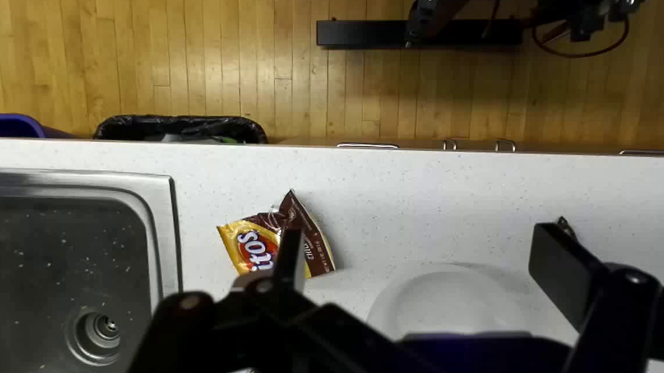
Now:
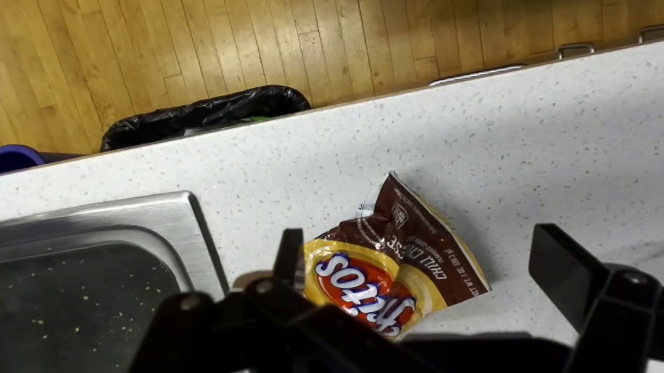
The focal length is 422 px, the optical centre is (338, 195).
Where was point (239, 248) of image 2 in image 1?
[193, 218]
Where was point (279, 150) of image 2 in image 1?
[232, 163]
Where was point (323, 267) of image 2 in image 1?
[242, 237]
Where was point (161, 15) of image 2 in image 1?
[164, 35]
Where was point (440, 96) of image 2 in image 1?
[329, 154]
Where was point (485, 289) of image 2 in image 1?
[333, 269]
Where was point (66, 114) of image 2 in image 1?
[58, 95]
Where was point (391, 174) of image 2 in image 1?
[291, 190]
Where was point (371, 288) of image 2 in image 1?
[268, 255]
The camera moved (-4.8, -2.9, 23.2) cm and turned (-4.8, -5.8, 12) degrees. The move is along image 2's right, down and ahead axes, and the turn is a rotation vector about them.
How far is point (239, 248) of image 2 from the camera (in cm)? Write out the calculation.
In image 1: (193, 218)
Lens distortion: small
Corrected for the turn = (193, 218) rotated by (4.8, 5.8, -12) degrees = (243, 207)
Shift in y = 207 - 248 = -41 px
Pixels from centre = 207 - 195 = 12 px
Depth = (focal length * move down - pixels from centre * move ahead) / shift = (422 * (-2.9) - 12 * 23.2) / (-41) = (-1223.8 - 278.4) / (-41) = -1502.2 / (-41) = 36.6 cm
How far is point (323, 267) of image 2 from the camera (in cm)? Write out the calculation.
In image 1: (242, 237)
Lens distortion: small
Corrected for the turn = (242, 237) rotated by (4.8, 5.8, -12) degrees = (293, 216)
Shift in y = 216 - 267 = -51 px
Pixels from centre = 216 - 195 = 21 px
Depth = (focal length * move down - pixels from centre * move ahead) / shift = (422 * (-2.9) - 21 * 23.2) / (-51) = (-1223.8 - 487.2) / (-51) = -1711 / (-51) = 33.5 cm
